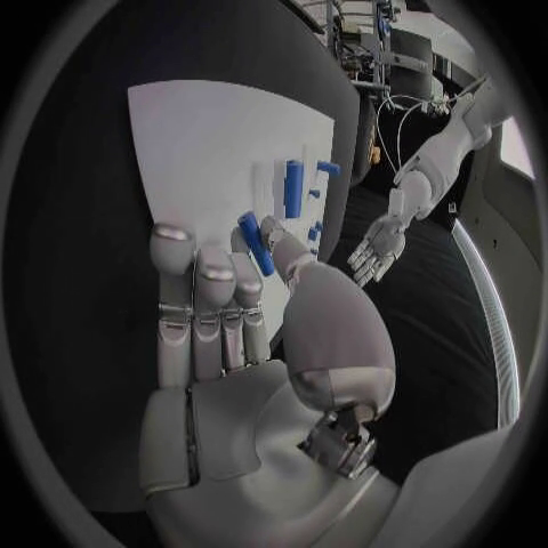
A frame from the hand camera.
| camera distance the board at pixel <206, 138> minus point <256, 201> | -3 inches |
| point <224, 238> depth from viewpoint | 6 inches |
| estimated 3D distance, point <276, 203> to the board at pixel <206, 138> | 5 inches |
